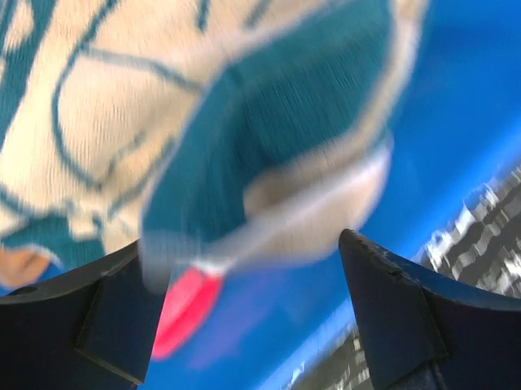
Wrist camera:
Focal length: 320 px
estimated depth of the towel at (172, 126) - 16.2cm
end effector lateral offset to the towel at (172, 126) - 4.4cm left
